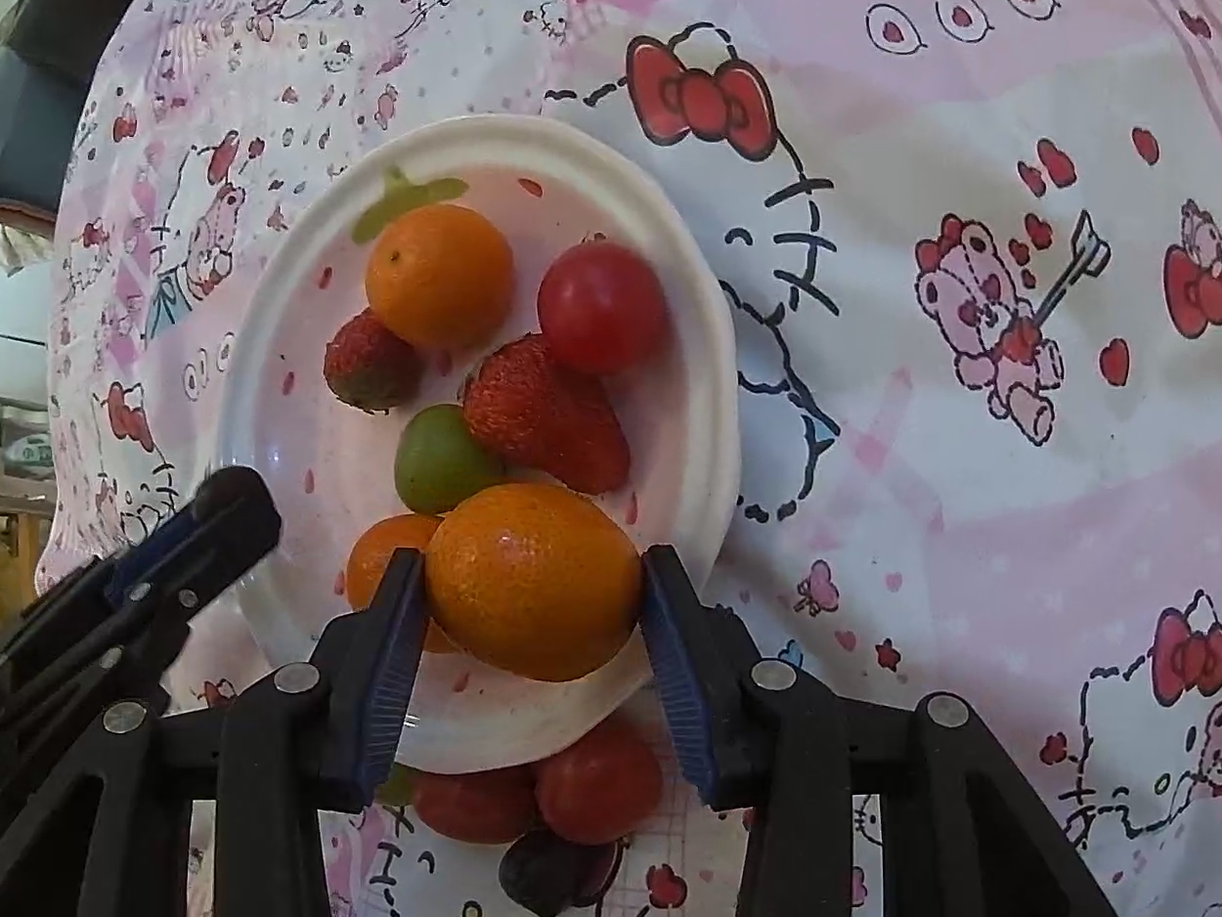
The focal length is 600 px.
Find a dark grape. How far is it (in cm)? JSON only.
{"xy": [549, 871], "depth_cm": 12.7}
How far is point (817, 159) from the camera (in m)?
0.123
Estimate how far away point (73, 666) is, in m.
0.106
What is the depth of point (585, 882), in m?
0.127
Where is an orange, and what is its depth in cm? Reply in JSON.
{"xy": [532, 578], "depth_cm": 10.8}
